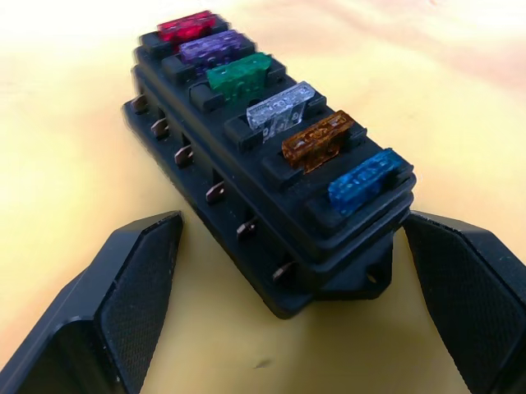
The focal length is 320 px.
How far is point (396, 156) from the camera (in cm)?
7.8
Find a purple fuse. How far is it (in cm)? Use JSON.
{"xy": [209, 52], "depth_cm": 9.7}
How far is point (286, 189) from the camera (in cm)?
7.6
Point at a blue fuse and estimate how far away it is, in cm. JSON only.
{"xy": [357, 186], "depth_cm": 7.2}
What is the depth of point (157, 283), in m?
0.08
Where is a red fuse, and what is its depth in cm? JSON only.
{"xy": [194, 26], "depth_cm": 10.6}
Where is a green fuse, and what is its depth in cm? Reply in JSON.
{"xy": [238, 78], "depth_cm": 9.2}
